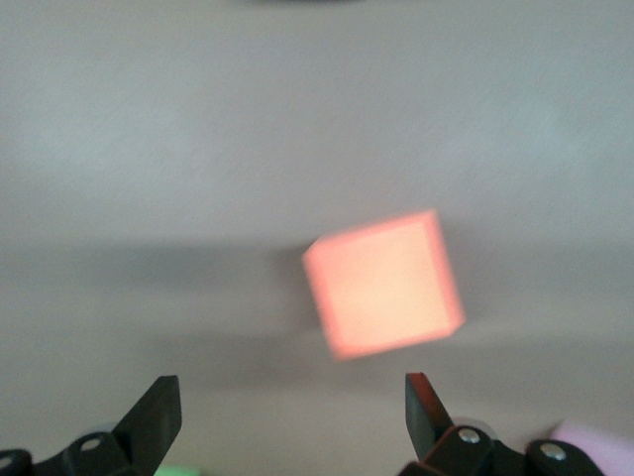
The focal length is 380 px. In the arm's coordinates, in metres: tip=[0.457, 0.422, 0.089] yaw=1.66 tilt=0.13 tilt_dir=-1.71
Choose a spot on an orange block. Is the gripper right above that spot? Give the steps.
Orange block: pixel (381, 280)
Going straight down, the gripper lands at: (319, 317)
Error right in the image ≈ 0.038 m
Error up in the image ≈ 0.038 m
Image right, in the arm's axes = (cos(yaw), sin(yaw)) = (cos(1.66), sin(1.66)) = (-0.089, 0.996)
Image up, in the arm's axes = (-sin(yaw), cos(yaw)) = (-0.996, -0.089)
Move = error right × image right + error up × image up = 0.038 × (-0.089, 0.996) + 0.038 × (-0.996, -0.089) = (-0.041, 0.034) m
New position = tip + move = (0.457, 0.422) + (-0.041, 0.034) = (0.416, 0.456) m
Distance to move = √((-0.041)² + 0.034²) = 0.053 m
Lined up (within 0.02 m)? 0.053 ≥ 0.02, so no
